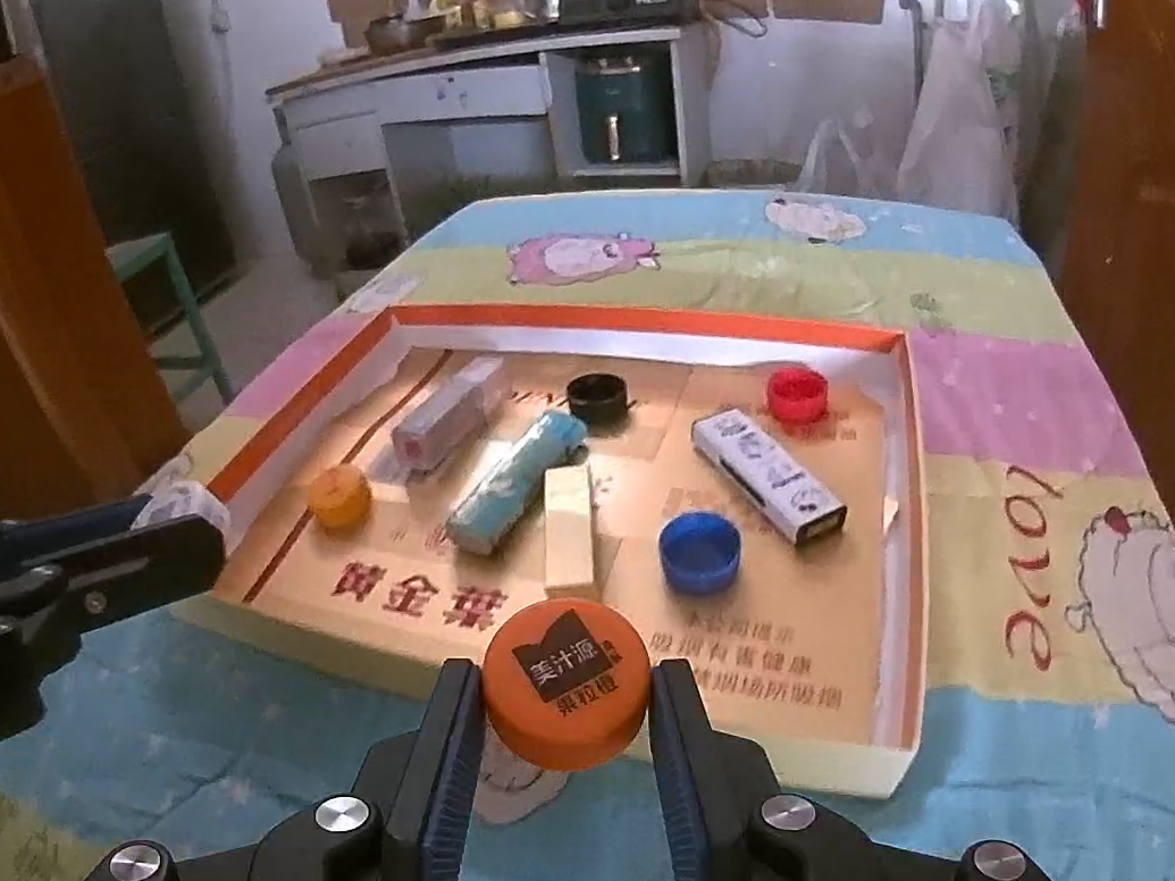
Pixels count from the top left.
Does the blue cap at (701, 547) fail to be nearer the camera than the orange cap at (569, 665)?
yes
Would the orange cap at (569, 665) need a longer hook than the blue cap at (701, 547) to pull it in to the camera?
no
